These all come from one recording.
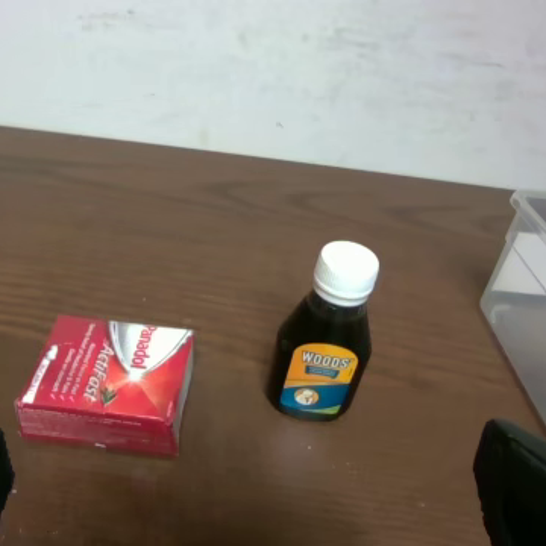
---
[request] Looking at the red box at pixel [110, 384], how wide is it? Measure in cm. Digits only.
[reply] 8.4
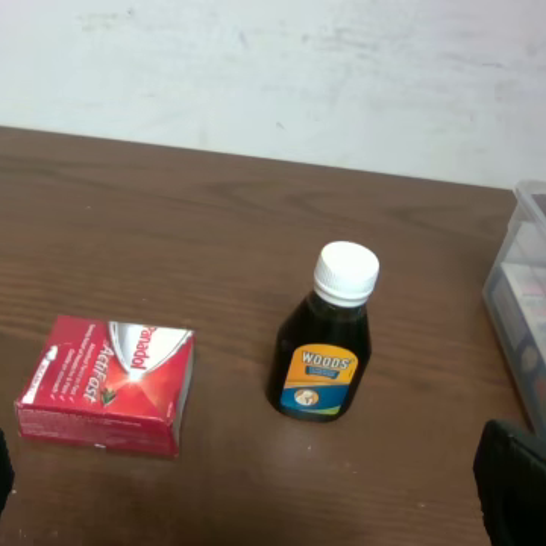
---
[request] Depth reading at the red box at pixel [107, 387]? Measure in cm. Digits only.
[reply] 26.4
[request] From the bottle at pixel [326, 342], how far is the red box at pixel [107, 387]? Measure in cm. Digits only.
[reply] 12.0
